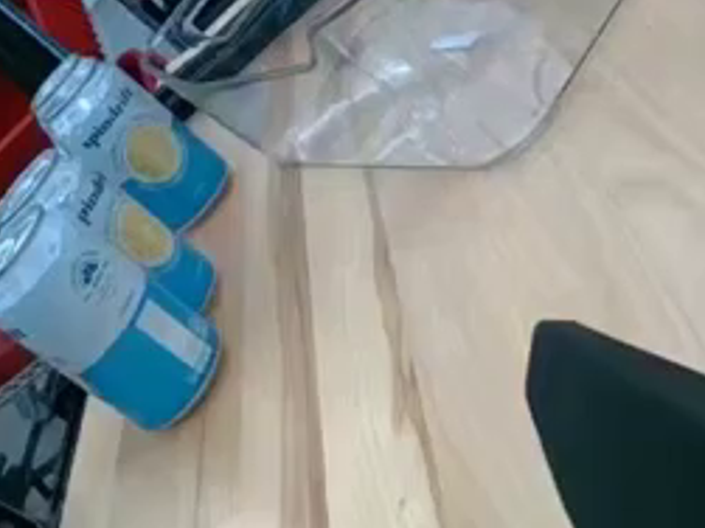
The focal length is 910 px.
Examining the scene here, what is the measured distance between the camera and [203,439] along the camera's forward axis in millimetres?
433

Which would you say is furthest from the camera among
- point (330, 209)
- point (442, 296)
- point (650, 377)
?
point (330, 209)

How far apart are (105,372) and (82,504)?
0.088 meters

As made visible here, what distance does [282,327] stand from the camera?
1.460 feet

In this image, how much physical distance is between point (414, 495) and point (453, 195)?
0.145 m

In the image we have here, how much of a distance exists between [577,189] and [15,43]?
555 mm

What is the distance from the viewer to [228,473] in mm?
403

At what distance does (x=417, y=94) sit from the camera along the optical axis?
0.498m

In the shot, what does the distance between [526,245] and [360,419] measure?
9.1cm

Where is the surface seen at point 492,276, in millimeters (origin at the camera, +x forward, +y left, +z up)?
(364, -51, -4)

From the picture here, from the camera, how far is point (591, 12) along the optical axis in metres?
0.430

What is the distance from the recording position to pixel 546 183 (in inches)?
14.76

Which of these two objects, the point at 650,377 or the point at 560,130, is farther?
the point at 560,130

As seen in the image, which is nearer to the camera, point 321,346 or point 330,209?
point 321,346

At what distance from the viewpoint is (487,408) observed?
1.064 ft

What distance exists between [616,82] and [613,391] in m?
0.311

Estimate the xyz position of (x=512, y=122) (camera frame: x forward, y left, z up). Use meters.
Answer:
(0.420, -0.068, 0.064)

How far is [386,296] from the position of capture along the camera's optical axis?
403 mm

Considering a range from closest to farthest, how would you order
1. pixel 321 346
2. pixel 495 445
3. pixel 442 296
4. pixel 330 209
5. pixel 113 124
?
pixel 495 445 → pixel 442 296 → pixel 321 346 → pixel 330 209 → pixel 113 124

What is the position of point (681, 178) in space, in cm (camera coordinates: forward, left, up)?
(32.9, -10.7, 3.0)

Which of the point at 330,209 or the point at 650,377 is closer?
the point at 650,377

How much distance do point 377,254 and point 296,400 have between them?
0.254ft

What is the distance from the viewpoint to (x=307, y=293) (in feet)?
1.473
